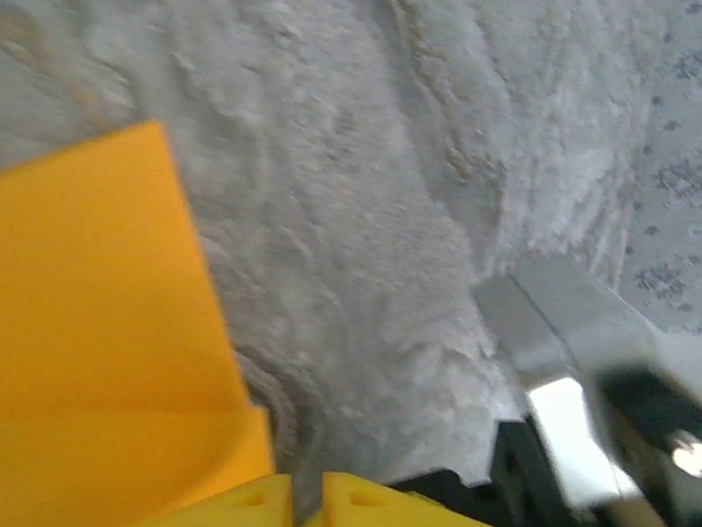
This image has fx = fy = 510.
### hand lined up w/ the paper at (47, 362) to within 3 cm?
No.

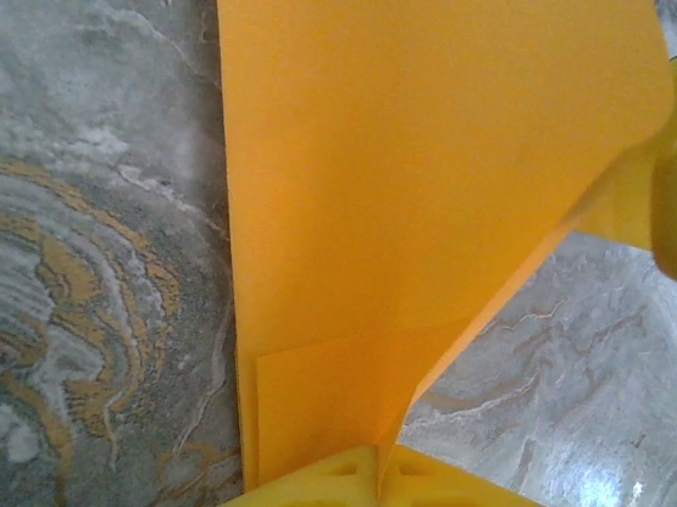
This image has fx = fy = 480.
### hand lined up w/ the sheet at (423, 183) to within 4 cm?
No.

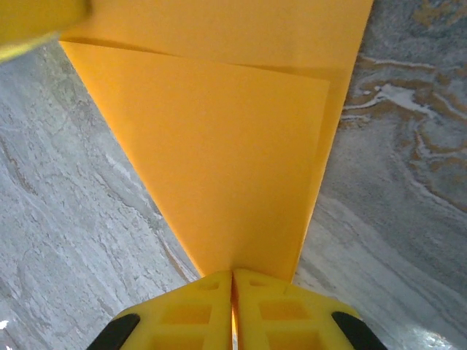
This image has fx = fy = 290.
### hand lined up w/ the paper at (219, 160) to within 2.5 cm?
No.

